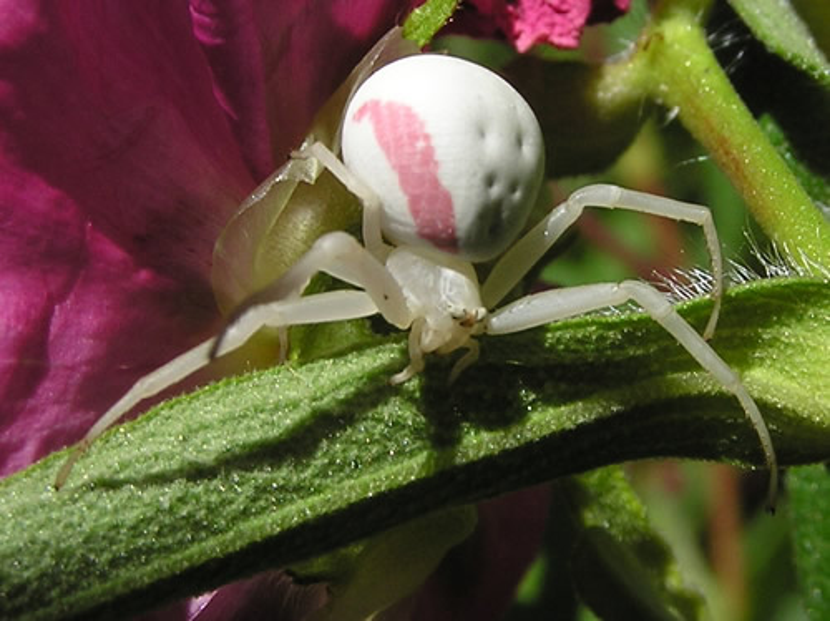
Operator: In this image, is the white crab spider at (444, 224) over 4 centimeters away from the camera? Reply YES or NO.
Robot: YES
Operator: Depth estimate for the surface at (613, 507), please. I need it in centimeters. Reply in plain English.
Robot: From the lens, the surface at (613, 507) is about 9.3 centimeters away.
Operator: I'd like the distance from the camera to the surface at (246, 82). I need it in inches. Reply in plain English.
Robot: The camera is separated from the surface at (246, 82) by 3.3 inches.
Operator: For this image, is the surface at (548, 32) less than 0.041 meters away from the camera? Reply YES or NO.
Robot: NO
